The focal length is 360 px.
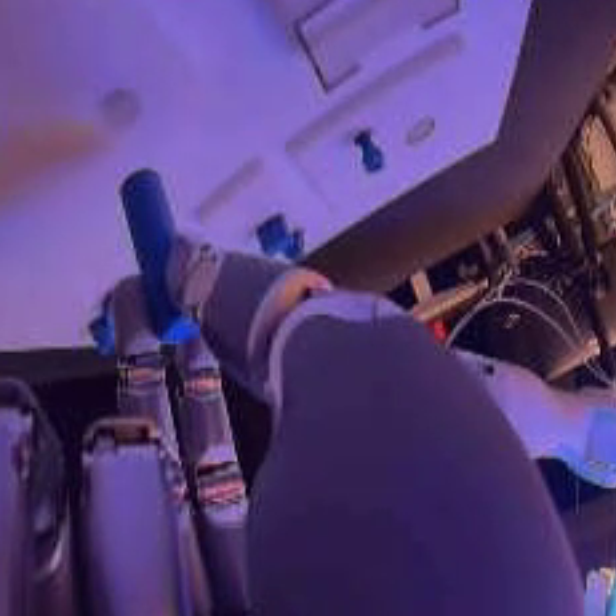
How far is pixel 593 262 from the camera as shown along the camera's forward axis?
59.2cm

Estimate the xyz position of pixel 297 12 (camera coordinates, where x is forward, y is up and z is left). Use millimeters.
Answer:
(120, 87, 2)

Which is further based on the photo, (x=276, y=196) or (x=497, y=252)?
(x=497, y=252)

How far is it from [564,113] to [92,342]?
503mm

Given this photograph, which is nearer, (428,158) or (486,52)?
(486,52)

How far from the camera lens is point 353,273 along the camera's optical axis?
51.3cm

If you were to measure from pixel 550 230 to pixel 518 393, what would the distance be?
1.174 ft

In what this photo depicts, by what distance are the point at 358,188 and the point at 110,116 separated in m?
0.199

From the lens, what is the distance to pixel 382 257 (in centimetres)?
51.7

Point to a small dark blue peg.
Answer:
(145, 220)

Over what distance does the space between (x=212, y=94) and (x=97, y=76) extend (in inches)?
2.04

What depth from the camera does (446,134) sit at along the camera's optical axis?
0.276m

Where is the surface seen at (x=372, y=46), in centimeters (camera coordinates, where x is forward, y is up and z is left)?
(14.6, 9.2, -2.8)

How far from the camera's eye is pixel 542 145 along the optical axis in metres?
0.386

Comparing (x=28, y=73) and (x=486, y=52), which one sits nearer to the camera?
(x=28, y=73)

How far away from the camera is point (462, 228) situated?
0.581 m

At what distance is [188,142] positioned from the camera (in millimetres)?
169

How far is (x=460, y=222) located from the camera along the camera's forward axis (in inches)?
21.27
